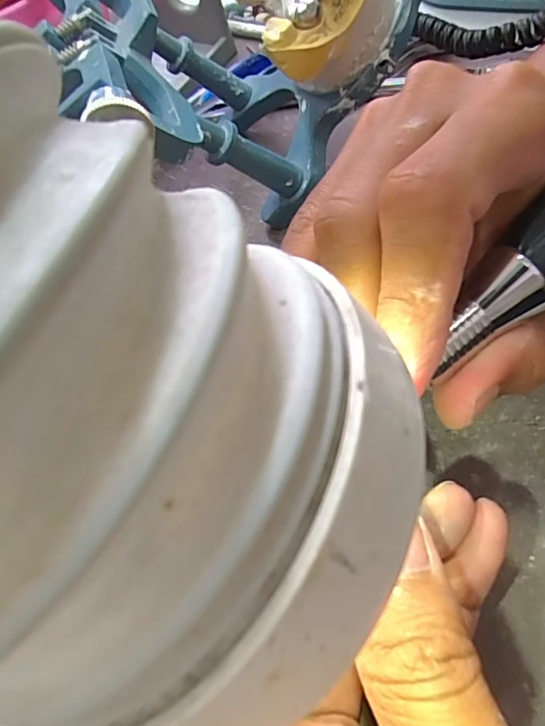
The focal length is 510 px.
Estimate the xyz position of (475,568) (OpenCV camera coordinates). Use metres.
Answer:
(0.046, 0.045, 0.115)

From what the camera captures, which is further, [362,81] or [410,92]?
[362,81]

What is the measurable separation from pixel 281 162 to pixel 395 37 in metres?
0.06

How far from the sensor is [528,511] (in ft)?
0.50

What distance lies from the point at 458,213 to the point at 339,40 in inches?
4.31

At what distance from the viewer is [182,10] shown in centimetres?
29.3

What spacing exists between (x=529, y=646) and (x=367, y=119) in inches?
5.85

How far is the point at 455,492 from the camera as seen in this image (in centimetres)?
11.4

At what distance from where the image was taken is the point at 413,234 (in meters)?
0.10

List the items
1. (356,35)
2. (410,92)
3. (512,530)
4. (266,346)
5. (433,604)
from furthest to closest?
(356,35)
(512,530)
(410,92)
(433,604)
(266,346)

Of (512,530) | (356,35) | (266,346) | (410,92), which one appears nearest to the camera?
(266,346)

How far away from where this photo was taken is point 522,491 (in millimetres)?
155

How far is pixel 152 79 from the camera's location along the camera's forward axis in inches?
6.67

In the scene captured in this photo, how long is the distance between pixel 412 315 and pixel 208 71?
0.18 metres

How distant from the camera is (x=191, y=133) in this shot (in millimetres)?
158

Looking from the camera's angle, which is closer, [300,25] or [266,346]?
[266,346]

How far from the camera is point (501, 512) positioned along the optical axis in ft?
0.38

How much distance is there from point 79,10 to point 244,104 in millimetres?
85

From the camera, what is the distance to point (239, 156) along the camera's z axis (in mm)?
186

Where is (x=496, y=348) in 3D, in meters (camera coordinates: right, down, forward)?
(0.052, -0.004, 0.115)

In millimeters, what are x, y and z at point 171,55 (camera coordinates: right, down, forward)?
(-44, -136, 216)

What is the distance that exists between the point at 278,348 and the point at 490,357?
80mm

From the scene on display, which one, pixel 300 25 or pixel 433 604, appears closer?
pixel 433 604
